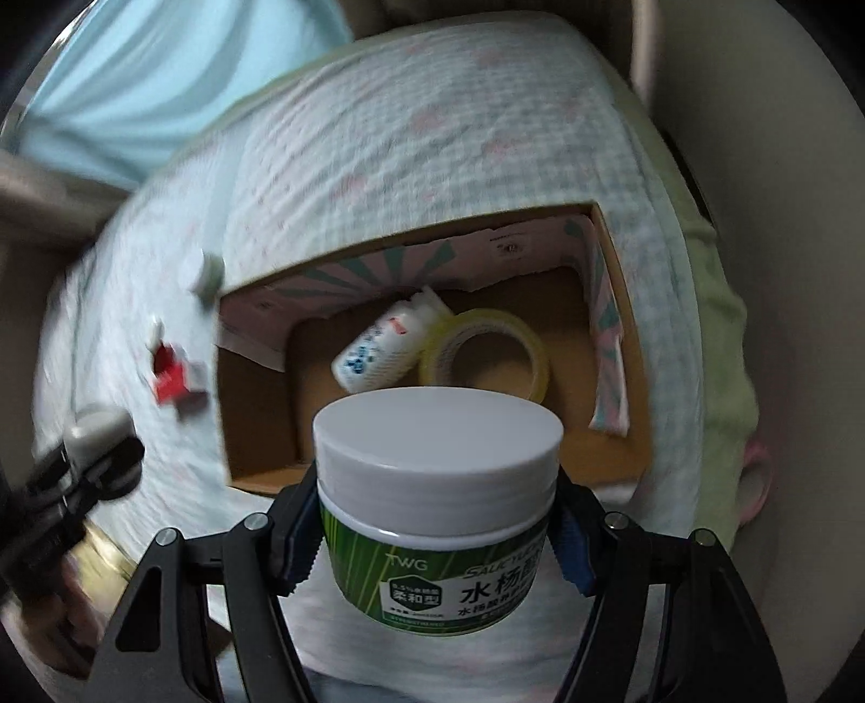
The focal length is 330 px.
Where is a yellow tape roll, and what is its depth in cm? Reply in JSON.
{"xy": [452, 333], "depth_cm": 25.0}
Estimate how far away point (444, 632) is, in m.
0.068
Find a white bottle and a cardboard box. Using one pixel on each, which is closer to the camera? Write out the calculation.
White bottle: pixel (379, 357), depth: about 25.7 cm
Cardboard box: pixel (268, 406), depth: about 29.4 cm
Compare the depths: 25.7 < 29.4
Closer: white bottle
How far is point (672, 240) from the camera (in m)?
0.229
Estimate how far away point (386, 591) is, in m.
0.067
